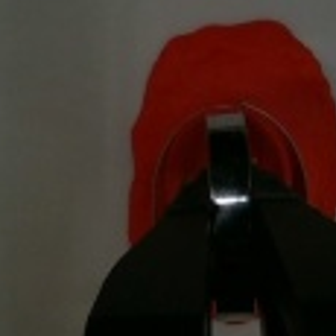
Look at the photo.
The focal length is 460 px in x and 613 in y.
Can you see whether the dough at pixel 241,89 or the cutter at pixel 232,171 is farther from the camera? That would be the dough.
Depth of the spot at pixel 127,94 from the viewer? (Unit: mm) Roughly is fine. Around 214 mm.
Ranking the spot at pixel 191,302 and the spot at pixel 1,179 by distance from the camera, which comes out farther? It's the spot at pixel 1,179.
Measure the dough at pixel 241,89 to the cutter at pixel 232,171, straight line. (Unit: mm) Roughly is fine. Estimated: 102 mm.
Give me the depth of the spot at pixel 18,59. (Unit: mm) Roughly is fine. Roughly 218 mm.
